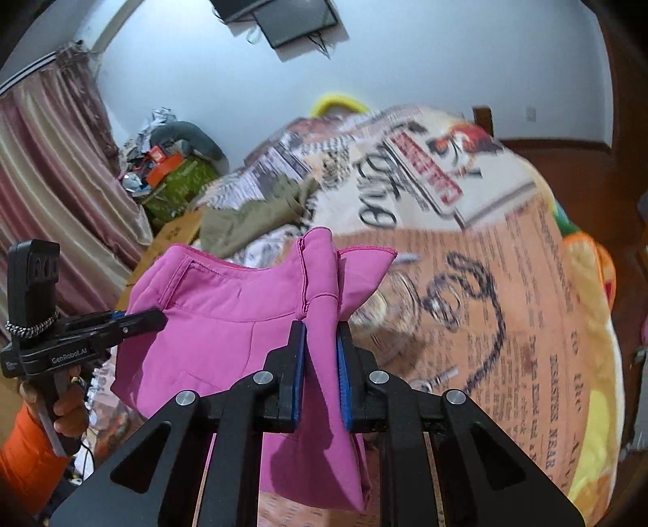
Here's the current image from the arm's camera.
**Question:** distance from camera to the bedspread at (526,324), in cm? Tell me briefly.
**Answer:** The camera is 18.0 centimeters from the bedspread at (526,324).

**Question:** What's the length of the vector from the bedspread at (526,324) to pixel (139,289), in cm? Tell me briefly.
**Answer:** Around 37.8 centimeters, point to point.

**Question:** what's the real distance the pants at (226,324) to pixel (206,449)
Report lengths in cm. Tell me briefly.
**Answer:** Around 12.4 centimeters, point to point.

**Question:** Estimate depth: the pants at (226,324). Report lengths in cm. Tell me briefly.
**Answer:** Roughly 17.8 centimeters from the viewpoint.

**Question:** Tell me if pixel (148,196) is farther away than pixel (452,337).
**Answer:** yes

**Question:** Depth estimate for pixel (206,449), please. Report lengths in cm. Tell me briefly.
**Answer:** 5.9 centimeters or so.

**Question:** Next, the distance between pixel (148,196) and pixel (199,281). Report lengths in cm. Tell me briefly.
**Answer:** That's roughly 168.5 centimeters.

